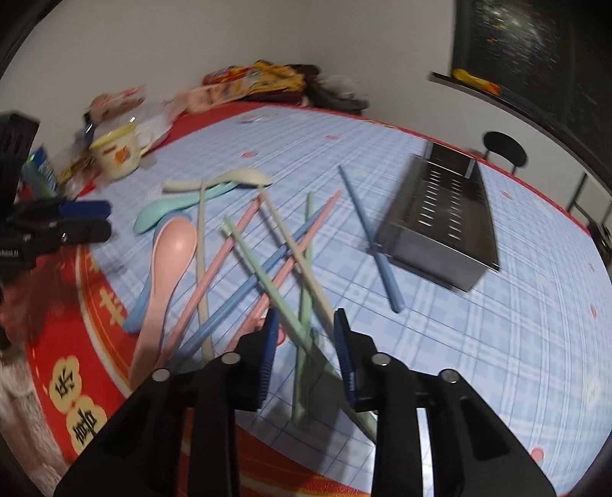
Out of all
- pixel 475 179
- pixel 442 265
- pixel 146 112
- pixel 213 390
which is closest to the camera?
pixel 213 390

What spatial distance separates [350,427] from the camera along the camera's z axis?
10.6 centimetres

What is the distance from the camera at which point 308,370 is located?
133mm

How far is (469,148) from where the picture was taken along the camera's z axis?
923 mm

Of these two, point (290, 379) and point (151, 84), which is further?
point (151, 84)

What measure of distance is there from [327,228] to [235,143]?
0.920 ft

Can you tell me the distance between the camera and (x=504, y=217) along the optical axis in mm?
255

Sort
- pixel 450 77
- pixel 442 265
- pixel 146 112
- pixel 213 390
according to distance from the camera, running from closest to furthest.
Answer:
pixel 213 390 < pixel 442 265 < pixel 146 112 < pixel 450 77

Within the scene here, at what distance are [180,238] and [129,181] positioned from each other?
10.11 inches

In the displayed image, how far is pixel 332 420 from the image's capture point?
110 mm

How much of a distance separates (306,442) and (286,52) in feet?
4.852

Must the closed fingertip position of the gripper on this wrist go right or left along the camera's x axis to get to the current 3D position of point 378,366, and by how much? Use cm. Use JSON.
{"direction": "right", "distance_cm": 2.5}

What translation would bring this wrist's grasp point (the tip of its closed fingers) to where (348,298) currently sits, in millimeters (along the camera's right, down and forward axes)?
(31, -4, 41)

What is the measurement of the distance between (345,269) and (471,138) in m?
1.250

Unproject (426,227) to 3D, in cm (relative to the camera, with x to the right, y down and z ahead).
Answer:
(13.0, -2.9, 22.7)

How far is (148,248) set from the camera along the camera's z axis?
202 millimetres

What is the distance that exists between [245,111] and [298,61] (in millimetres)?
878

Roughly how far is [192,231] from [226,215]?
0.050m

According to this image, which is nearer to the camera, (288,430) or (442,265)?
(288,430)

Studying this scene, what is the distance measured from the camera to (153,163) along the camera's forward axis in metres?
0.346

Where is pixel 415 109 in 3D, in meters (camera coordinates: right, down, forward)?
(0.582, -0.763, 0.965)

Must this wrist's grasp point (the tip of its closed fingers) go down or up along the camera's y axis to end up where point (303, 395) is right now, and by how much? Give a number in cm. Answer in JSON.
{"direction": "down", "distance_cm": 4.7}

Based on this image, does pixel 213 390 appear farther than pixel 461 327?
No

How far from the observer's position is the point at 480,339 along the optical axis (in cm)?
13.8

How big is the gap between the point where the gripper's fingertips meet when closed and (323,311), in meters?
0.034

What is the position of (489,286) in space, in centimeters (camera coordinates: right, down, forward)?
(17.8, 3.1, 17.3)

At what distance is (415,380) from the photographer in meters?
0.065
